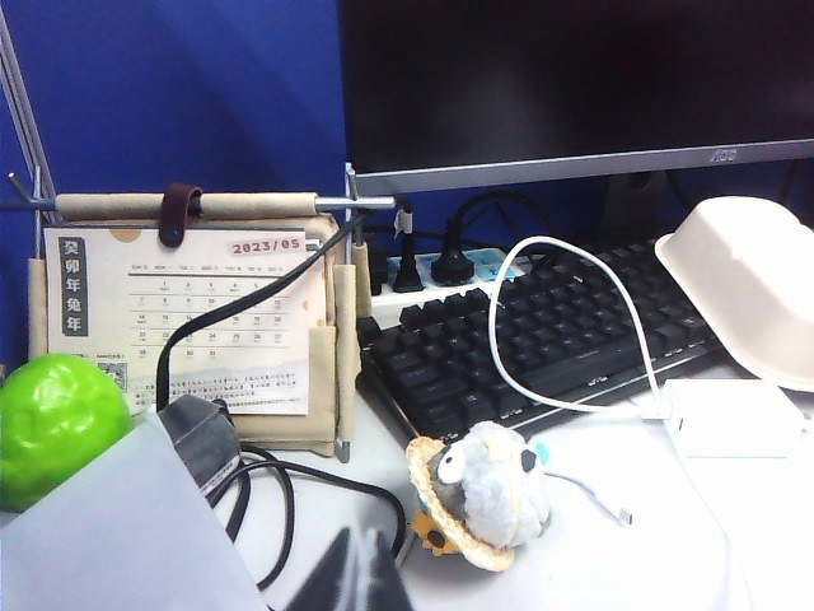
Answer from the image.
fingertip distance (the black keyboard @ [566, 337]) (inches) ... 13.4
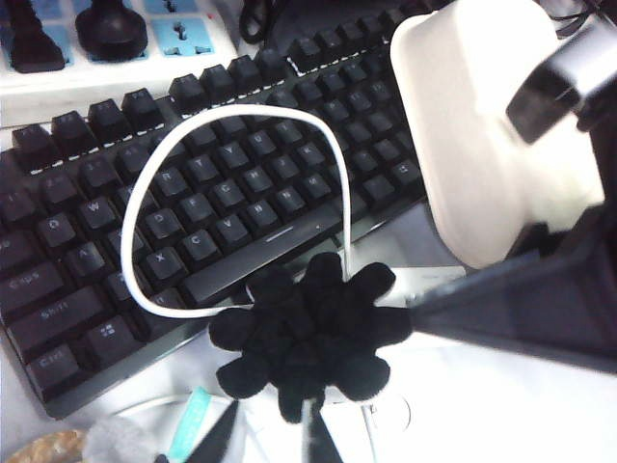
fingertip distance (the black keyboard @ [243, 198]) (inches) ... 6.2
